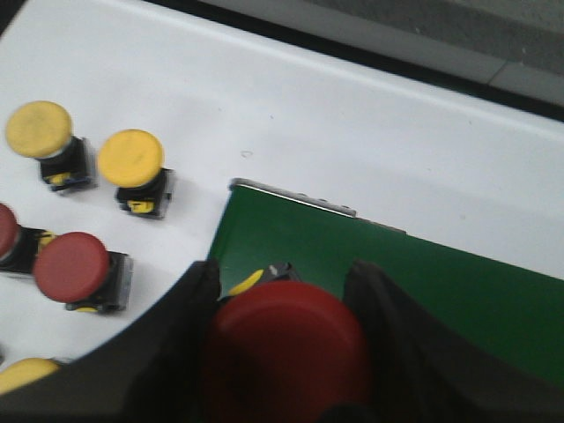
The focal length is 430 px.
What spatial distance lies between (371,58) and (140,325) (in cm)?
35.3

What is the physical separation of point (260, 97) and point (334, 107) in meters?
0.064

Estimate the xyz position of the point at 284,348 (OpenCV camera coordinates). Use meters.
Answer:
(0.000, 0.035, 0.098)

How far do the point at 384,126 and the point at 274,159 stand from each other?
99 millimetres

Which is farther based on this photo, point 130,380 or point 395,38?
point 395,38

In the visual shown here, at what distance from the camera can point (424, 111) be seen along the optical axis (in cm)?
37.5

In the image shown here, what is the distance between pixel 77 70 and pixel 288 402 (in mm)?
346

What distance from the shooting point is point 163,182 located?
0.299 meters

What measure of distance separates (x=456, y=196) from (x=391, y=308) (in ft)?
0.920

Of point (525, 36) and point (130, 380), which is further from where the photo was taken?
point (525, 36)

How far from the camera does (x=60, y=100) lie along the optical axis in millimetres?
348

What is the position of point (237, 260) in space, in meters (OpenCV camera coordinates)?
(-0.026, 0.039, 0.248)

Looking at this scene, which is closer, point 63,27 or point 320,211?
point 320,211

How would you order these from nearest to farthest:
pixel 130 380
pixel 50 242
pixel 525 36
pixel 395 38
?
1. pixel 130 380
2. pixel 50 242
3. pixel 525 36
4. pixel 395 38

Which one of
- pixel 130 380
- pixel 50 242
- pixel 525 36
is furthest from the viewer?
pixel 525 36

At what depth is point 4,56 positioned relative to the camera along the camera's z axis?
0.358 metres

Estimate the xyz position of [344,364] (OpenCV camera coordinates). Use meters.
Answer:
(0.014, 0.039, 0.098)

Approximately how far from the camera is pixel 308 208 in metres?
0.263

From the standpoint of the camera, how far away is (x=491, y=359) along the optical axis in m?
0.075

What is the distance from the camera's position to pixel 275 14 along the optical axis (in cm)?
37.3

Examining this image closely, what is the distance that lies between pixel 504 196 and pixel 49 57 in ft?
1.280

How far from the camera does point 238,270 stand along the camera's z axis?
24.6 cm

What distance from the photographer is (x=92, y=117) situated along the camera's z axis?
34.5 centimetres
